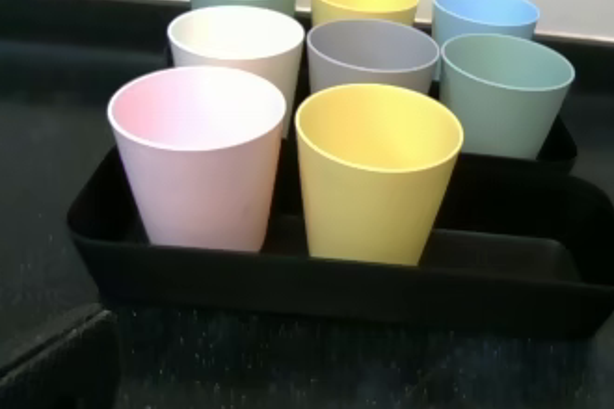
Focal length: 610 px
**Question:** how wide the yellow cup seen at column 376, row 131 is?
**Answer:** 6.4 centimetres.

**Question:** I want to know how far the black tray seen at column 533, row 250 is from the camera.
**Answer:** 34.5 centimetres.

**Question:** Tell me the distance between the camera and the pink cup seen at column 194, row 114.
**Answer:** 29.7 centimetres.

